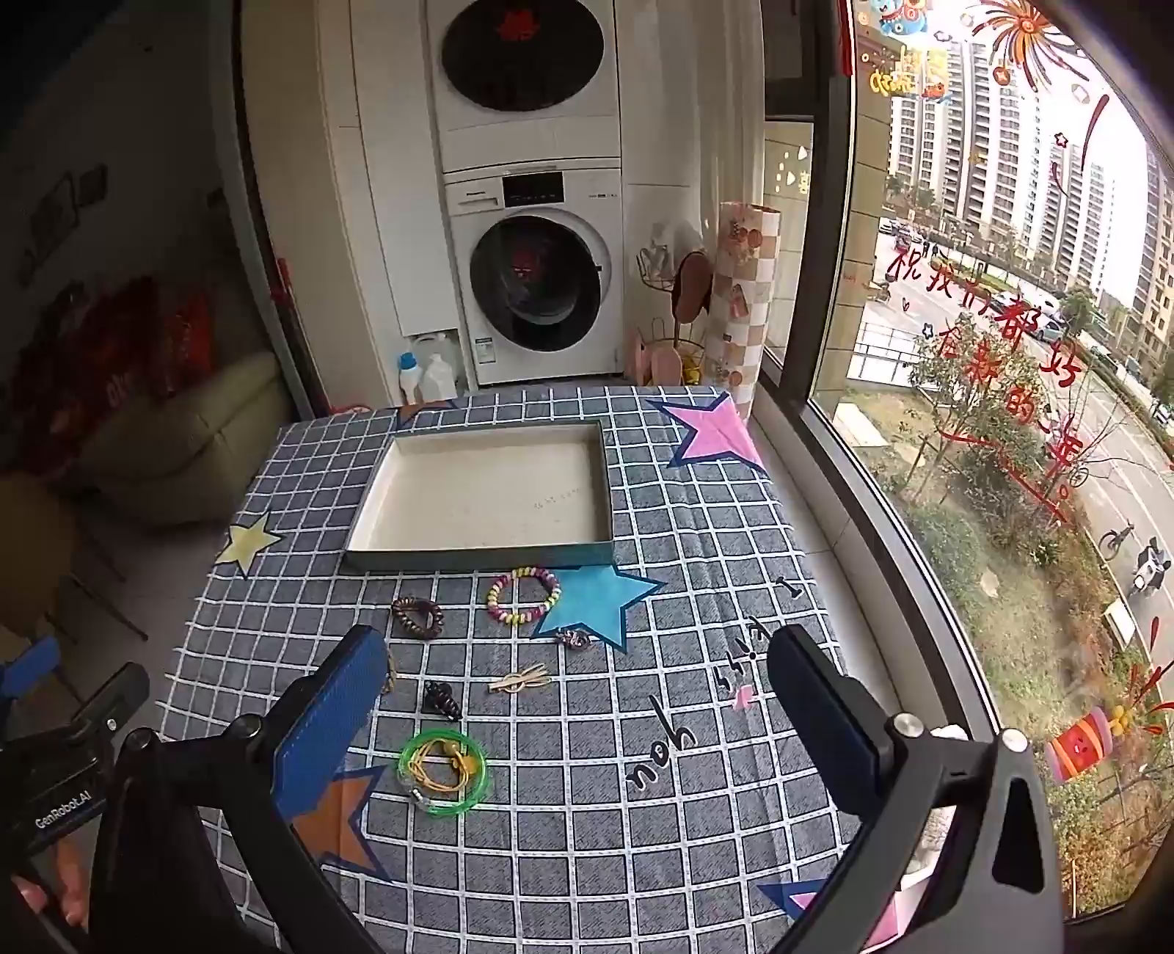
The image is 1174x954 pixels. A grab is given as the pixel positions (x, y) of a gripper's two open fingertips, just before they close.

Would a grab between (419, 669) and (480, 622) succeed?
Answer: No

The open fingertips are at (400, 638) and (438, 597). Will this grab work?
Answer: Yes

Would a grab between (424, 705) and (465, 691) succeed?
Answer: Yes

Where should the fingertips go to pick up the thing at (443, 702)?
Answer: [[433, 719], [462, 692]]

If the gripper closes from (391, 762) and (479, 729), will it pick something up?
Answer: No

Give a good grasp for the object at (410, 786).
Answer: [[418, 815], [473, 729]]

